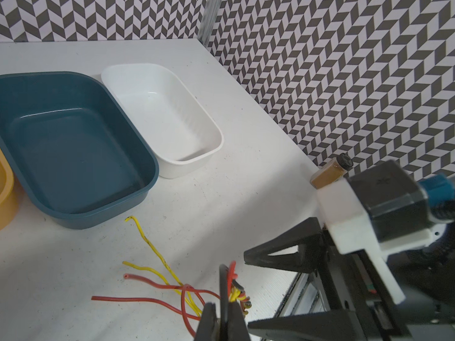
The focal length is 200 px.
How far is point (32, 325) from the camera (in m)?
0.243
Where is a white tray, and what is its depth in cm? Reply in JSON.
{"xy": [183, 135], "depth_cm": 51.7}
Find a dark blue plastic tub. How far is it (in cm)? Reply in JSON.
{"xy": [83, 162], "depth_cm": 37.3}
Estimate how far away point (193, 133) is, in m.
0.515
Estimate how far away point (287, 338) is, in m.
0.157
